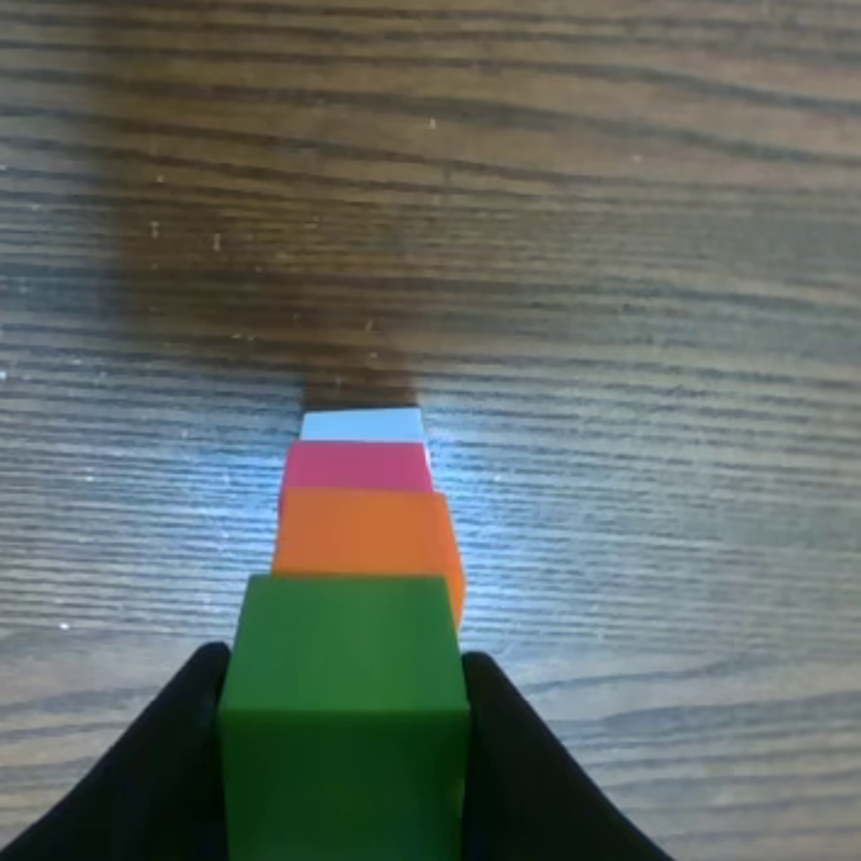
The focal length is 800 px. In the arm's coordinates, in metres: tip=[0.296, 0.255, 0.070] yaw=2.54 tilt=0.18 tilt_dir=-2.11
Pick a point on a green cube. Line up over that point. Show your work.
Green cube: at (344, 745)
Going straight down, the gripper lands at: (343, 690)
Offset right in the image ≈ 0.001 m
Offset up in the image ≈ 0.008 m, after correcting for the viewing angle (in raw pixels, the point is below the landing spot)
Image right, in the arm's axes = (cos(yaw), sin(yaw)) = (cos(2.54), sin(2.54)) = (-0.824, 0.566)
Image up, in the arm's axes = (-sin(yaw), cos(yaw)) = (-0.566, -0.824)
Move = offset right * image right + offset up * image up = 0.001 * (-0.824, 0.566) + 0.008 * (-0.566, -0.824) = (-0.005, -0.006) m
Target = tip + move = (0.296, 0.255) + (-0.005, -0.006) = (0.291, 0.249) m
Length of the move = sqrt((-0.005)^2 + (-0.006)^2) = 0.008 m
Lined up to begin with (within 0.02 m)? 0.008 < 0.02, so yes
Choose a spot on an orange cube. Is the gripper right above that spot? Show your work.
Orange cube: at (370, 529)
Going straight down, the gripper lands at: (343, 690)
Offset right in the image ≈ 0.003 m
Offset up in the image ≈ 0.014 m
Image right, in the arm's axes = (cos(yaw), sin(yaw)) = (cos(2.54), sin(2.54)) = (-0.824, 0.566)
Image up, in the arm's axes = (-sin(yaw), cos(yaw)) = (-0.566, -0.824)
Move = offset right * image right + offset up * image up = 0.003 * (-0.824, 0.566) + 0.014 * (-0.566, -0.824) = (-0.010, -0.010) m
Target = tip + move = (0.296, 0.255) + (-0.010, -0.010) = (0.286, 0.245) m
Length of the move = sqrt((-0.010)^2 + (-0.010)^2) = 0.014 m
Lined up (within 0.02 m)? 0.014 < 0.02, so yes
